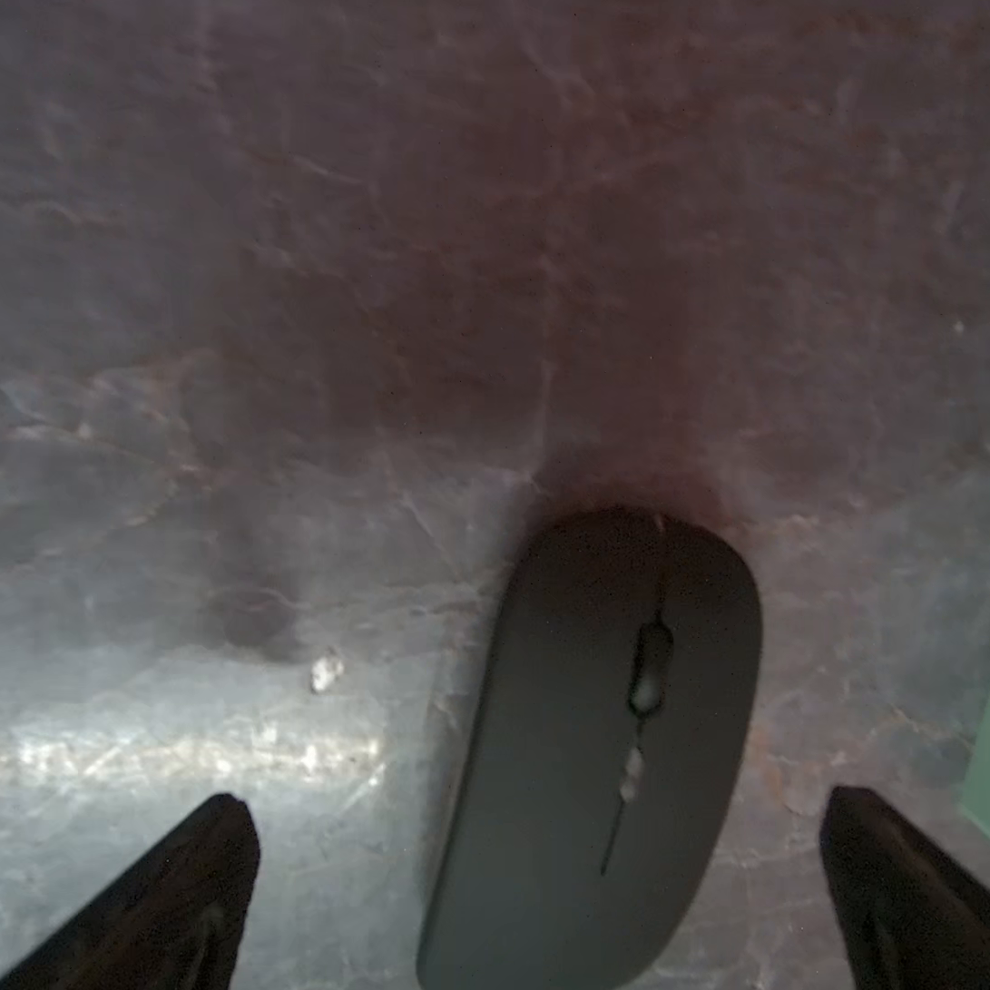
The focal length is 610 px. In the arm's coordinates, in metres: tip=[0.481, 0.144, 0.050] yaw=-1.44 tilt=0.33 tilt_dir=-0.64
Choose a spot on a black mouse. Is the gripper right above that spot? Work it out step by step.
Black mouse: at (624, 657)
Where the gripper would land: (507, 732)
Gap right in the image: about 0.024 m
Gap up in the image: about 0.012 m
Image right, in the arm's axes = (cos(yaw), sin(yaw)) = (cos(-1.44), sin(-1.44)) = (0.130, -0.991)
Image up, in the arm's axes = (-sin(yaw), cos(yaw)) = (0.991, 0.130)
Move = gap right * image right + gap up * image up = 0.024 * (0.130, -0.991) + 0.012 * (0.991, 0.130) = (0.015, -0.022) m
New position = tip + move = (0.481, 0.144) + (0.015, -0.022) = (0.496, 0.122) m
Distance to move = sqrt(0.015^2 + (-0.022)^2) = 0.027 m
Lined up (within 0.02 m)? 0.027 >= 0.02, so no
